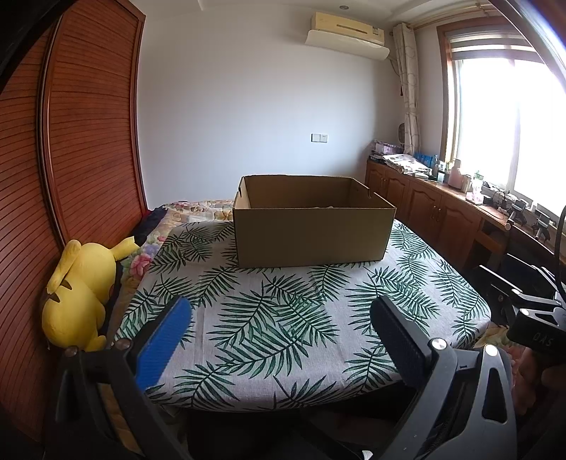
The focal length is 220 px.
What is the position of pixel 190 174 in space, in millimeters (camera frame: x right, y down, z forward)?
(-937, -627, 2043)

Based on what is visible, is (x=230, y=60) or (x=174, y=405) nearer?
(x=174, y=405)

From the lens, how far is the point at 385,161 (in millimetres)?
1871

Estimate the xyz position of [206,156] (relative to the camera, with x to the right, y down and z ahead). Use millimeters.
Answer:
(-751, -783, 1990)

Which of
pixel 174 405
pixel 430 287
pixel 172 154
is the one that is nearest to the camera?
pixel 174 405

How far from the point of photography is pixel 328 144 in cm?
210.6

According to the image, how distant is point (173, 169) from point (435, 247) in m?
2.492

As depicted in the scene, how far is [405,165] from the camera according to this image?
1615 mm

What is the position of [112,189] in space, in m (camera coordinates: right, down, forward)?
(-0.824, -0.224, 0.808)

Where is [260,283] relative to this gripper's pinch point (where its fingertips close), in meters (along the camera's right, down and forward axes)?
(-0.037, 0.049, 0.241)

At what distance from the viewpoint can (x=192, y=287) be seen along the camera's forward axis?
351 millimetres

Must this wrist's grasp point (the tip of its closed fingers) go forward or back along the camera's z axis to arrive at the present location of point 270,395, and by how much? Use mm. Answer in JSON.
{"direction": "forward", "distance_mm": 63}

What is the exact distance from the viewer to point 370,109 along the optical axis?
194.4 centimetres

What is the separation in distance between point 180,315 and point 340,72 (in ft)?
8.065

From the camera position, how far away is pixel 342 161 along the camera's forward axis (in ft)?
7.254

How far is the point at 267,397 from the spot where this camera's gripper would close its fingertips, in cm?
15.8

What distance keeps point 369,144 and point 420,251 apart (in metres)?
2.080

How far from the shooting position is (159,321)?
82 millimetres

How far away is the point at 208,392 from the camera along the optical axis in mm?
188

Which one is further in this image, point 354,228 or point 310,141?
point 310,141

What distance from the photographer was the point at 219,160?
6.667ft

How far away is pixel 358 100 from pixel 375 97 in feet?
0.764

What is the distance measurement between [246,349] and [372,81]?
260.3cm

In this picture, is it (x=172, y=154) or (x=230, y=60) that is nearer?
(x=230, y=60)

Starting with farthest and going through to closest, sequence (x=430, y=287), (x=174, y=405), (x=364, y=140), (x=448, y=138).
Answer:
1. (x=364, y=140)
2. (x=448, y=138)
3. (x=430, y=287)
4. (x=174, y=405)

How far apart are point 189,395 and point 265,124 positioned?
215.7 cm

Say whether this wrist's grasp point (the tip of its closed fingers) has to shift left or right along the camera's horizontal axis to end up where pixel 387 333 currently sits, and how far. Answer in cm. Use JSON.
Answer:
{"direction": "right", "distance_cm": 5.0}
